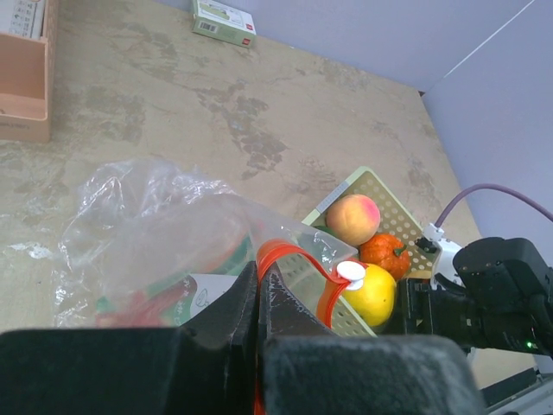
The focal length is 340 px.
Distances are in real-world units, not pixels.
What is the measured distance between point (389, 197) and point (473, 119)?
48.2cm

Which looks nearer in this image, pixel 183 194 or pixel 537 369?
pixel 183 194

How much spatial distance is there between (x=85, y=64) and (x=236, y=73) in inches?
9.24

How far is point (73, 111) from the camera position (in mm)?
414

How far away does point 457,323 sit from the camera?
1.196 feet

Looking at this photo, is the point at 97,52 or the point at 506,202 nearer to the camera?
the point at 97,52

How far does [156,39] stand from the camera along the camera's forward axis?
53.2cm

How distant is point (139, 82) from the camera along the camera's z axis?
18.94 inches

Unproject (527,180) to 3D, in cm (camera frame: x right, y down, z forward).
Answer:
(53.4, -6.6, 71.9)

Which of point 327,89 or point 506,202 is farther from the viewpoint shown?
point 506,202

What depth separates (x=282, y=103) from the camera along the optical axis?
2.017ft

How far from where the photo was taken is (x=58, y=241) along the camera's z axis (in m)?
0.347

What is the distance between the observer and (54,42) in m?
0.427

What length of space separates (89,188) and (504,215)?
818 millimetres

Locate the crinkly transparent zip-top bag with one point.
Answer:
[156,225]

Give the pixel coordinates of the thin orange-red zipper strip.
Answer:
(281, 252)

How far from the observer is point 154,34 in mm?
533

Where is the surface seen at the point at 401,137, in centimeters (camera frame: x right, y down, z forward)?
(27.6, -16.8, 76.6)

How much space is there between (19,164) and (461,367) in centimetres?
44.9
